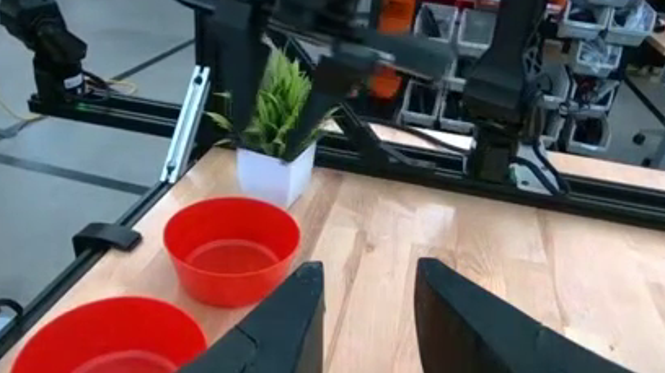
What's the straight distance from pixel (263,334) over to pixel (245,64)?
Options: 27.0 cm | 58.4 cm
27.0 cm

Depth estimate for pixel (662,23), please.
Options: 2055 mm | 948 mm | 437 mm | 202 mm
2055 mm

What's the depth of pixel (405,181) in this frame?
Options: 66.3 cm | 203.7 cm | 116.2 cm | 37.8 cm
66.3 cm

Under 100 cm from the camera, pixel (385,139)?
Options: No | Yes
Yes

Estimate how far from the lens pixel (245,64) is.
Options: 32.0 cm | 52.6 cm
32.0 cm

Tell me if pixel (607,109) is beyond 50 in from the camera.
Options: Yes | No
Yes

